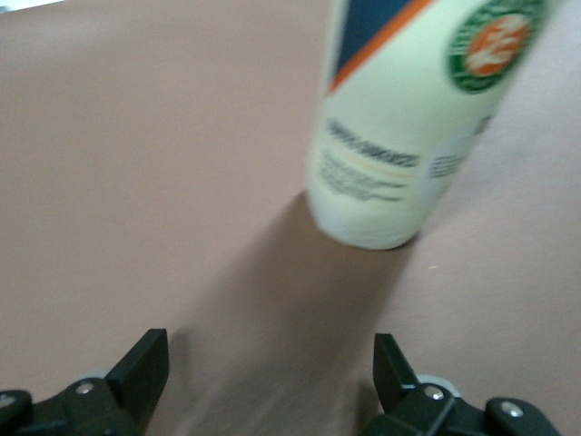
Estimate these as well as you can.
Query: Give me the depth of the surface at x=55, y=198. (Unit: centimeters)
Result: 19.6
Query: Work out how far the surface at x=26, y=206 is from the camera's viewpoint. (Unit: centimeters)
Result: 19.1
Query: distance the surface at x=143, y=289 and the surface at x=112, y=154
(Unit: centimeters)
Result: 10.2
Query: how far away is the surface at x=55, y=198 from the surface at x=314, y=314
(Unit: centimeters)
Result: 15.7
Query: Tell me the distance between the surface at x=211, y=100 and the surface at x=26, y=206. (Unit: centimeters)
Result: 14.0
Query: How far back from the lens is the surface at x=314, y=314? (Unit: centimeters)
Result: 16.7
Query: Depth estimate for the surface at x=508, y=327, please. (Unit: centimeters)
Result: 17.1
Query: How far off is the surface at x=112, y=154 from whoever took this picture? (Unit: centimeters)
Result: 22.1
